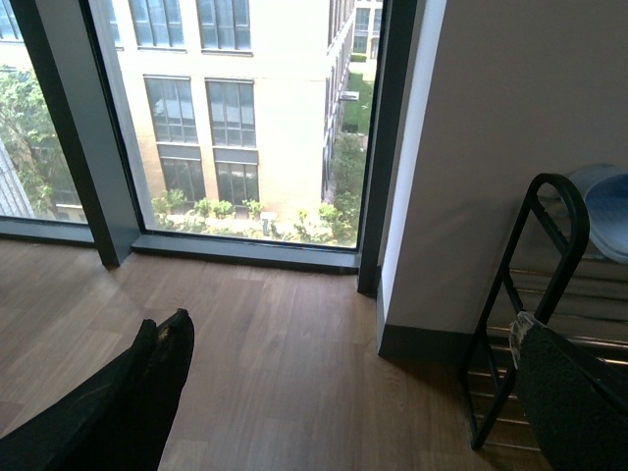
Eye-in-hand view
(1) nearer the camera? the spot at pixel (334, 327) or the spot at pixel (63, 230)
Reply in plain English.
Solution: It looks like the spot at pixel (334, 327) is nearer.
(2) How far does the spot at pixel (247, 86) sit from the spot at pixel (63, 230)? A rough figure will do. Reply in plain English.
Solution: Just about 33 inches.
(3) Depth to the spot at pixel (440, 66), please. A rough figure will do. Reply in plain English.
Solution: I'd estimate 21 inches.
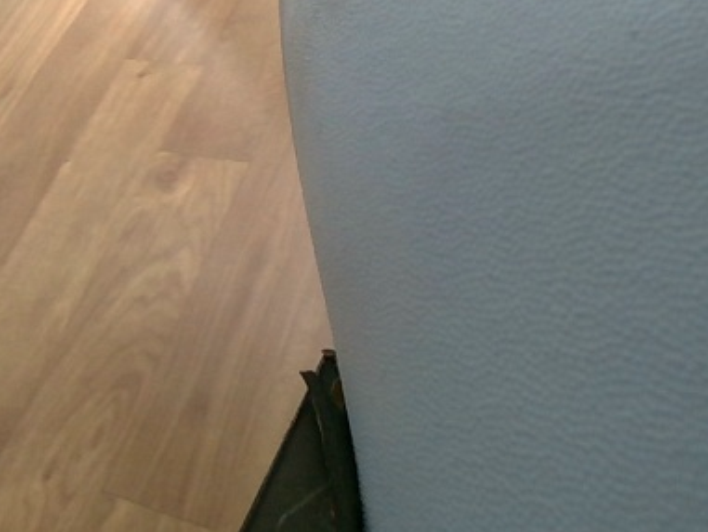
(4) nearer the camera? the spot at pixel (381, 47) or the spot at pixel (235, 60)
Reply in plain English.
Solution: It looks like the spot at pixel (381, 47) is nearer.
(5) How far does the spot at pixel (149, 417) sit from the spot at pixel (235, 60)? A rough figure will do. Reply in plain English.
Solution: Just about 18 inches.
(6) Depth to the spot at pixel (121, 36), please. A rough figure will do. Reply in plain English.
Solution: I'd estimate 38 inches.
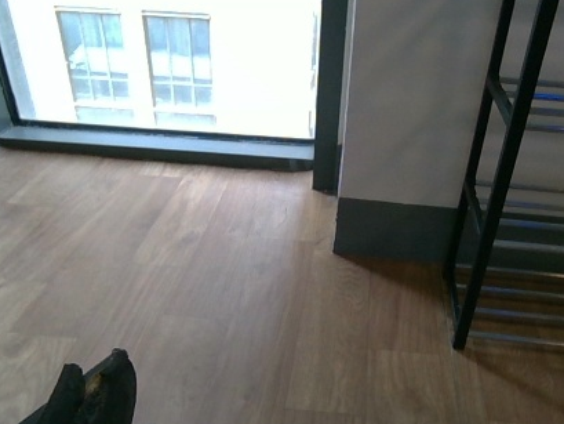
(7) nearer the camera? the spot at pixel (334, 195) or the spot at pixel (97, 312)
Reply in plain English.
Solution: It looks like the spot at pixel (97, 312) is nearer.
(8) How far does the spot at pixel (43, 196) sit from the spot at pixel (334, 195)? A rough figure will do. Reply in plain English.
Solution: Just about 25 inches.
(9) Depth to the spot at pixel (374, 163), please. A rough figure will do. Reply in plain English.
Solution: I'd estimate 33 inches.
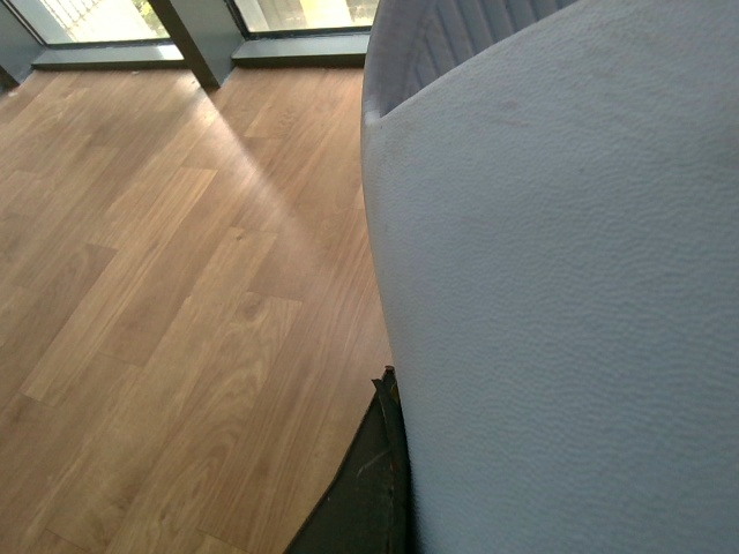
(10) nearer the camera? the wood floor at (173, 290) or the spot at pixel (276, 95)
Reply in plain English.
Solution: It looks like the wood floor at (173, 290) is nearer.
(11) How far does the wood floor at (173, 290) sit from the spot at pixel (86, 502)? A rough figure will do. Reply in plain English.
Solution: Just about 15 inches.
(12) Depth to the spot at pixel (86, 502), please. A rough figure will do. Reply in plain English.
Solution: I'd estimate 26 inches.
